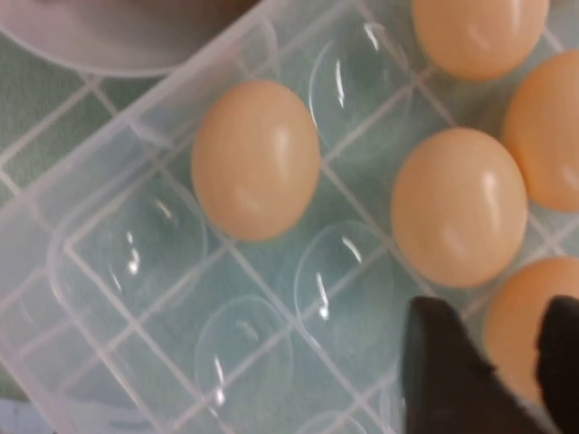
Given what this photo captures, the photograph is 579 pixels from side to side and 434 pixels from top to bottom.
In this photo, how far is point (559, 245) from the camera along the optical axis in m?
0.22

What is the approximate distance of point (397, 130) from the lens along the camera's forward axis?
0.21 m

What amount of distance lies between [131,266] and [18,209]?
0.05 metres

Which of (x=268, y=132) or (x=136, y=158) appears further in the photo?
(x=136, y=158)

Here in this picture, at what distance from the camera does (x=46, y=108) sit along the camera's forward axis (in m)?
0.22

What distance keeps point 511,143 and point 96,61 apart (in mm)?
141

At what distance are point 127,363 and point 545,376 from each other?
161 millimetres

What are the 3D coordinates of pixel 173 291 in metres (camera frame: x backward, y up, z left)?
(-0.220, -0.028, 0.047)

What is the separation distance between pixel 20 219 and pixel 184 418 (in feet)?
0.34

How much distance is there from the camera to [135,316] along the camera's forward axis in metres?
0.22

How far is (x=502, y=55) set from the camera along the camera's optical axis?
17.9 centimetres

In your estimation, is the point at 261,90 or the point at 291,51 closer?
the point at 261,90

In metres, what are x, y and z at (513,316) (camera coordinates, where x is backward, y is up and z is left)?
(-0.185, -0.032, -0.074)

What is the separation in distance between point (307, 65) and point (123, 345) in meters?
0.13

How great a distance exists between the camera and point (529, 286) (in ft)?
0.60

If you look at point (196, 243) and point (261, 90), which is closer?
point (261, 90)

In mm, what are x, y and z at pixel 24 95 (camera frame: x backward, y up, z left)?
(-220, 51, 106)

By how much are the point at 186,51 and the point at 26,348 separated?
0.441ft

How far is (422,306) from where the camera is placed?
0.11m

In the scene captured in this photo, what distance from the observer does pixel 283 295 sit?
0.22m

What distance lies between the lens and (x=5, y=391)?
8.69 inches
